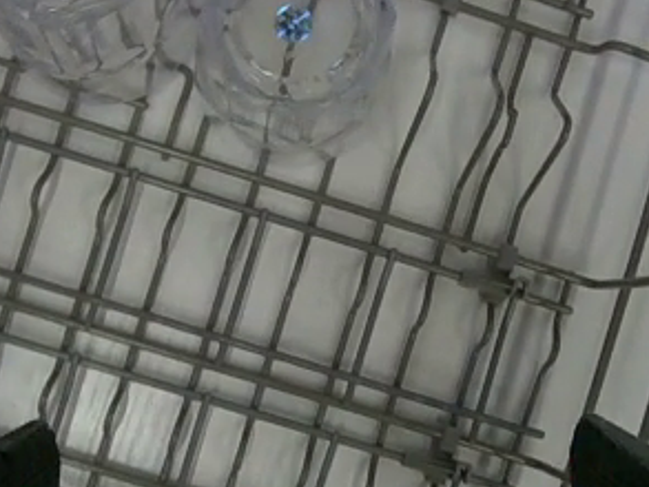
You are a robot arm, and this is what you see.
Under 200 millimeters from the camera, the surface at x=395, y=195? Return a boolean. False
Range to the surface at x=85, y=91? 382 millimeters.
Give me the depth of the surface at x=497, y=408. 385 millimeters.
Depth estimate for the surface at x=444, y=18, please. 397 millimeters.
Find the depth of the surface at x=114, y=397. 372 millimeters.
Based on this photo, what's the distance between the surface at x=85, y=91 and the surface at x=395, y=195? 142 millimeters.
